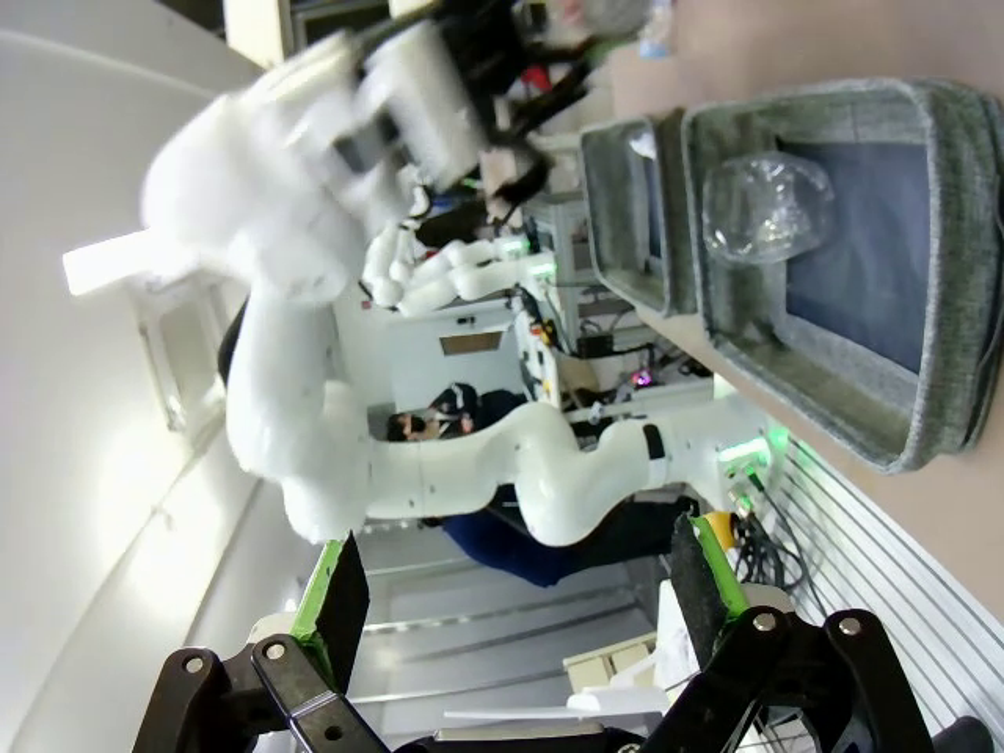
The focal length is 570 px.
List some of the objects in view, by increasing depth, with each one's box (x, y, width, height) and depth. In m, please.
- gray fabric bin: [681, 80, 323, 394]; 0.350 m
- clear plastic package: [703, 152, 132, 112]; 0.409 m
- clear plastic package: [638, 0, 37, 58]; 0.560 m
- gray fabric bin: [580, 110, 117, 205]; 0.812 m

